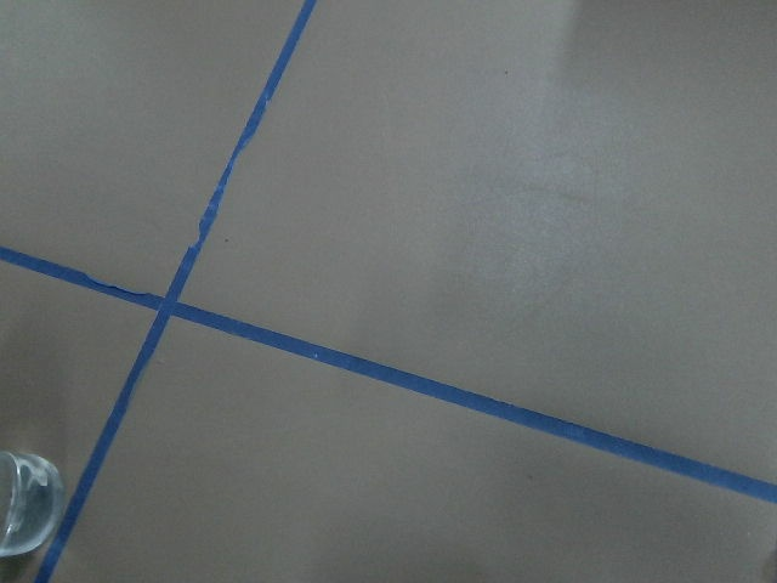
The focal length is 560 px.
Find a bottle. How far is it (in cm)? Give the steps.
Location: (30, 482)
Edge pixels: (32, 454), (32, 549)
Apparent size = 549 - 454 = 95 px
Actual size ≈ 5.7 cm
Distance from the camera = focal length · actual size / apparent size = 560 · 5.7 / 95 = 33.6 cm
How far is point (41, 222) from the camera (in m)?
0.423
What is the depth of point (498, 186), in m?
0.393
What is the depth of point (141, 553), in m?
0.340
